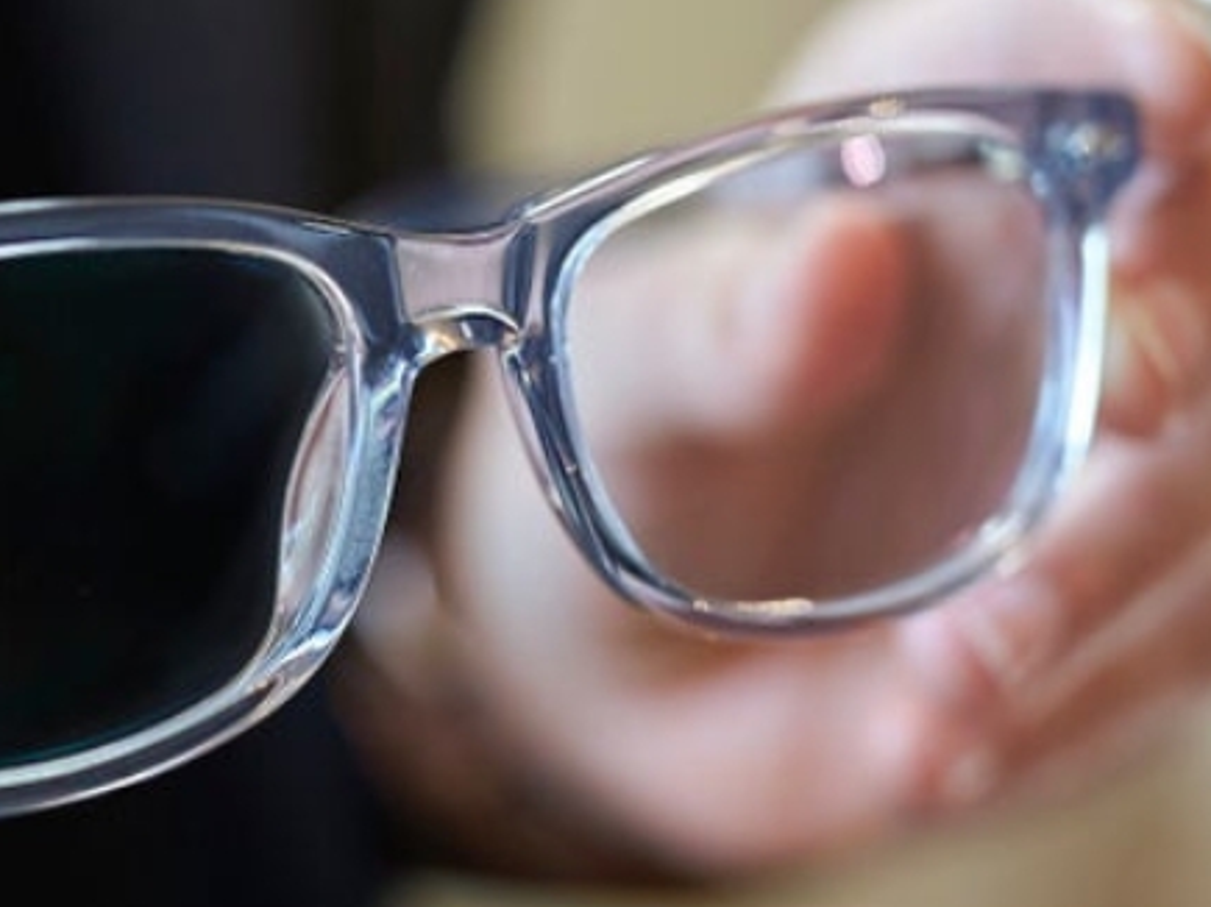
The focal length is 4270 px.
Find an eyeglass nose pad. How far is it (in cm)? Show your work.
Pixel: (313, 502)
Edge pixels: (288, 621), (338, 376)
Size in the image = sqrt((338 - 288)**2 + (621 - 376)**2) = 250 px
Real size ~ 1.8 cm
Depth = focal length * real size / size in the image = 4270 * 1.8 / 250 = 30.7 cm
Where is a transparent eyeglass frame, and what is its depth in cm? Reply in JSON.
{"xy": [371, 396], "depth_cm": 30.3}
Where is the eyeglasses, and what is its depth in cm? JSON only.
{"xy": [257, 396], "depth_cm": 31.4}
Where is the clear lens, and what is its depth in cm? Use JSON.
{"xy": [9, 504], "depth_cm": 31.6}
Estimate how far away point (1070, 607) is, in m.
0.35
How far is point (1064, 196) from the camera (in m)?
0.34
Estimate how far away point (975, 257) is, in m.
0.35
